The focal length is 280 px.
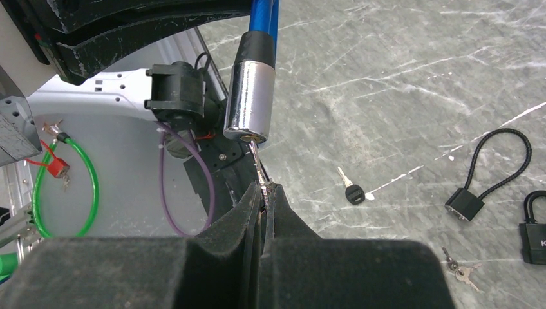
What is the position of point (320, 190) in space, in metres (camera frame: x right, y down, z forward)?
(0.067, 0.059, 0.442)

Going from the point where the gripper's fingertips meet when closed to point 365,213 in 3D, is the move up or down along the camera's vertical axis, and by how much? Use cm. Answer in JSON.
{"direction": "down", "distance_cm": 7.1}

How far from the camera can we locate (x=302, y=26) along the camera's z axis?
1.641 ft

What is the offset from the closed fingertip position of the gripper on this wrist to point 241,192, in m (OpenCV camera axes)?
(-0.058, 0.048, 0.331)

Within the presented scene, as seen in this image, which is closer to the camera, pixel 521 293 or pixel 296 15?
pixel 521 293

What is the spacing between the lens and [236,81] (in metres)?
0.15

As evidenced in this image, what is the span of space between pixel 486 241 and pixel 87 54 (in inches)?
18.39

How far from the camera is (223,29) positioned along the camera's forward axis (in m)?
0.55

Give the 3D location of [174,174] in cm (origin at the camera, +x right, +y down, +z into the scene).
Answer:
(-19.4, 3.9, 52.2)

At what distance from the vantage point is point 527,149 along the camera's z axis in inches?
14.52

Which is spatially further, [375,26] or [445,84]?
[375,26]

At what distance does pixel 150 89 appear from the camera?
38.1 cm

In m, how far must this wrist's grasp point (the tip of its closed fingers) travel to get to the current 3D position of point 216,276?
0.10

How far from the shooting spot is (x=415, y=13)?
17.49 inches

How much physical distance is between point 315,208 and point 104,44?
36.0 centimetres

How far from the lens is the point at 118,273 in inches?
1.21

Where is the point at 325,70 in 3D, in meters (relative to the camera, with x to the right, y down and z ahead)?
(0.080, -0.140, 0.473)

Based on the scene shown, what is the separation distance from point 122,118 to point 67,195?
20.7 centimetres

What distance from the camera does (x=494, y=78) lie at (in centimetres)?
39.6

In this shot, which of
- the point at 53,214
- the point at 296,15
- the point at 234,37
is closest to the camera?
the point at 296,15

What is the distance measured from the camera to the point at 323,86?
469 millimetres

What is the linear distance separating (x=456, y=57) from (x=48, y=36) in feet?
1.57

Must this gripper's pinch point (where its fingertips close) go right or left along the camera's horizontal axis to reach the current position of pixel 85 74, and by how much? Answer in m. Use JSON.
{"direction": "left", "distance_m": 0.098}

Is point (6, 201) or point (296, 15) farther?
point (6, 201)

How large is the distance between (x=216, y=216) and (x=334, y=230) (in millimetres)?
200

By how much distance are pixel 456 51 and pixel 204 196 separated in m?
0.47

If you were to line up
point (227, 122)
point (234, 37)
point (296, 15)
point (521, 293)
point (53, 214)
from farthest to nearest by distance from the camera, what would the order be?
point (53, 214) → point (234, 37) → point (296, 15) → point (521, 293) → point (227, 122)
